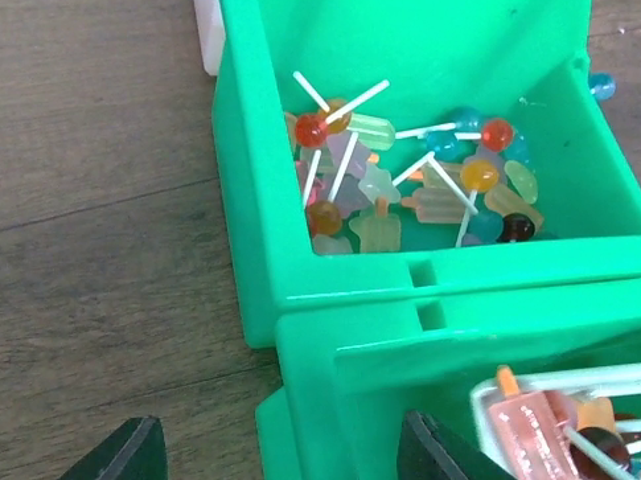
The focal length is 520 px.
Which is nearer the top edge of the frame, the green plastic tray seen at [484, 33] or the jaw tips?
the green plastic tray seen at [484, 33]
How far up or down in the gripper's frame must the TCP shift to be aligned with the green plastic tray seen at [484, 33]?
66 mm up
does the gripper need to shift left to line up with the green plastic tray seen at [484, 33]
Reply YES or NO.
NO
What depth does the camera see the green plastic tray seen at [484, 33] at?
approximately 197 mm
